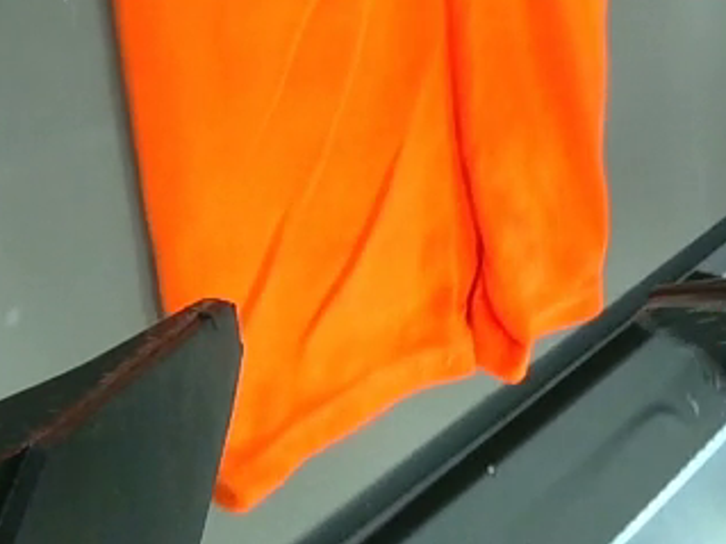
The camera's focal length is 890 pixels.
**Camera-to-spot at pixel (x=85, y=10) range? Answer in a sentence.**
Measured from the camera, the spot at pixel (x=85, y=10) is 25.1 cm away.

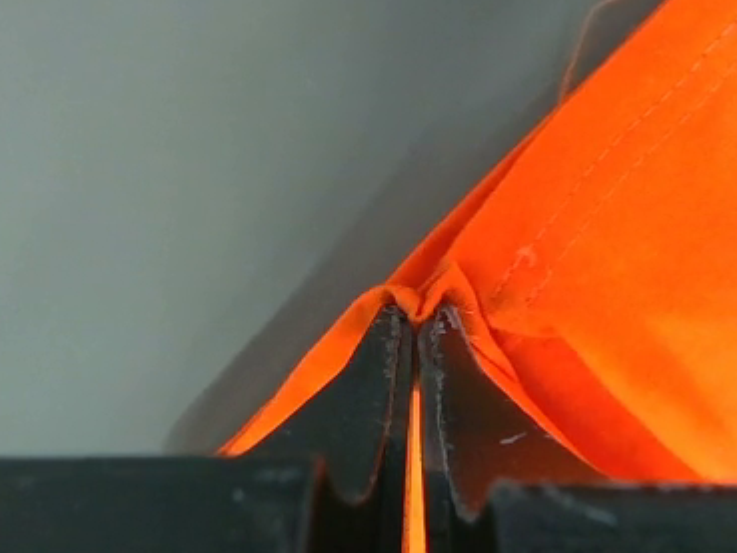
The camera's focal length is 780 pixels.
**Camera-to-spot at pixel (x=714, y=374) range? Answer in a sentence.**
Measured from the camera, the spot at pixel (x=714, y=374) is 16.1 cm away.

